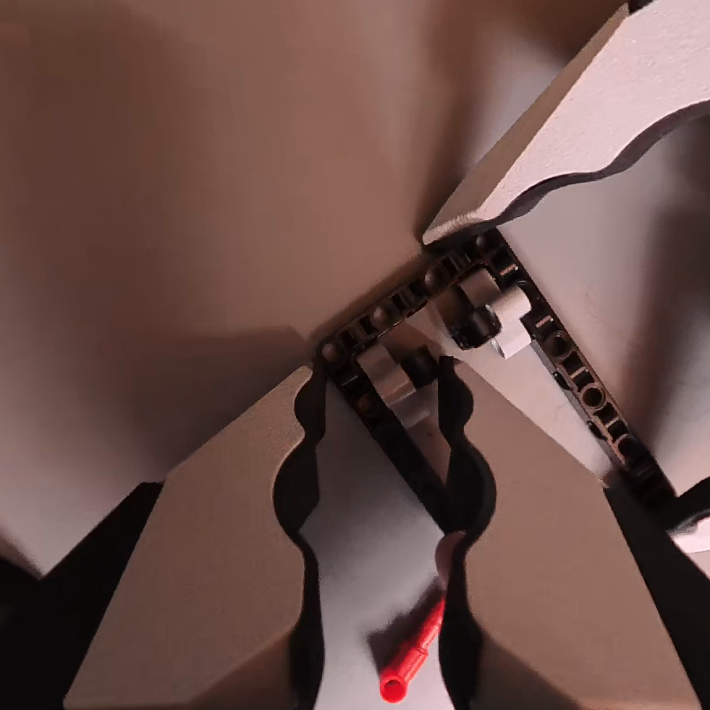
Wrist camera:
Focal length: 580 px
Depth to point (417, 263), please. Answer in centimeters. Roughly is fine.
16 centimeters
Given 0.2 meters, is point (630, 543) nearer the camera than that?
yes
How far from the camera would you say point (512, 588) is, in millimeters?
72 millimeters
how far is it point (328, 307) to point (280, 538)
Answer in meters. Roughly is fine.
0.09 meters
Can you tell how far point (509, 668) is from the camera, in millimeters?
63 millimeters
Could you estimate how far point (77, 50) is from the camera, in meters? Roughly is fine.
0.17 meters
